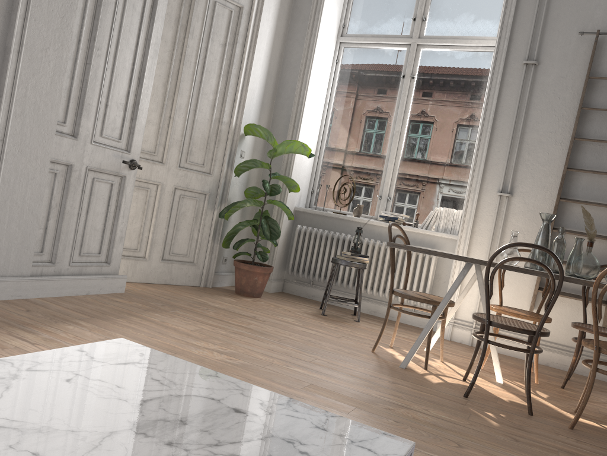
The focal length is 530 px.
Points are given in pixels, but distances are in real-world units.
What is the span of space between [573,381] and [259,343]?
2.44 meters

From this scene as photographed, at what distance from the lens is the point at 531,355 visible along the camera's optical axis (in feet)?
9.54

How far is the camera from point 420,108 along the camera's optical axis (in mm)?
5486

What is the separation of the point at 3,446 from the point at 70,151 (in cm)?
302

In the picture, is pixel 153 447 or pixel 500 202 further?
pixel 500 202

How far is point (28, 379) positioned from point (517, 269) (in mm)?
2598

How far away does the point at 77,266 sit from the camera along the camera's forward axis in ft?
12.2

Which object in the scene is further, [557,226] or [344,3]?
[344,3]

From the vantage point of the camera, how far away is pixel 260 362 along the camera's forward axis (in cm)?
290

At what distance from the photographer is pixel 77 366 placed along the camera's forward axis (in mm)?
1196

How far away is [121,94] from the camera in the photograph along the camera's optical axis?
3804 mm

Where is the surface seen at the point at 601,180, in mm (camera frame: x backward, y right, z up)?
(-4297, 2435, 427)

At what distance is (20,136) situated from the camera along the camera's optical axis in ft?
10.3

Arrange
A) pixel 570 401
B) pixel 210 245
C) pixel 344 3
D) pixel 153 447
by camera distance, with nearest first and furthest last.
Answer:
pixel 153 447 < pixel 570 401 < pixel 210 245 < pixel 344 3

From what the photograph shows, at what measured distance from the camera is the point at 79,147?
3.54 meters

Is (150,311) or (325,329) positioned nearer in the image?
(150,311)

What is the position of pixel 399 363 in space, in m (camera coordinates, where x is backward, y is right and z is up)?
(-3.49, 0.64, -0.87)

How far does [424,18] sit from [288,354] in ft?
13.0

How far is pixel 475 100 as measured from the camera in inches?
207

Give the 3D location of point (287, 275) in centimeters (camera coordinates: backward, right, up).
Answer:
(-576, -18, -47)

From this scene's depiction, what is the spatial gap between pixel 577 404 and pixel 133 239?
141 inches

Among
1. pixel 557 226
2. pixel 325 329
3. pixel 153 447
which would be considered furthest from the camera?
pixel 557 226

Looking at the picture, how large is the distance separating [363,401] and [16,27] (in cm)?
278
